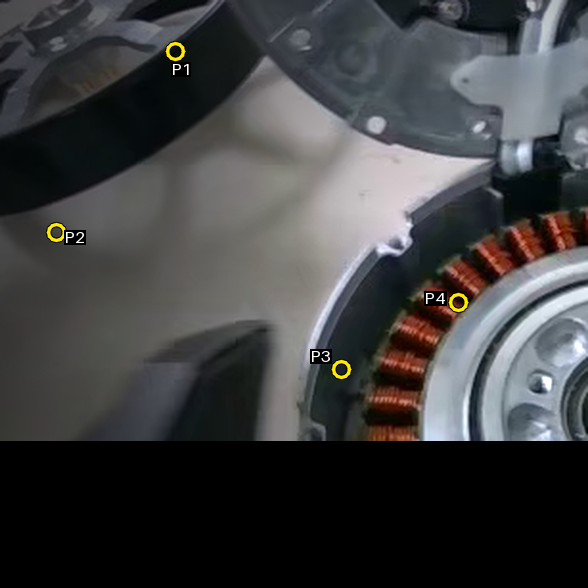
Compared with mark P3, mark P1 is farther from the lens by 32 mm.
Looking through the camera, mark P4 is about 116 mm away.
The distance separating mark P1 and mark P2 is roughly 56 mm.
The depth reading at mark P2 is 175 mm.
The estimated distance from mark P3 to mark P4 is 22 mm.
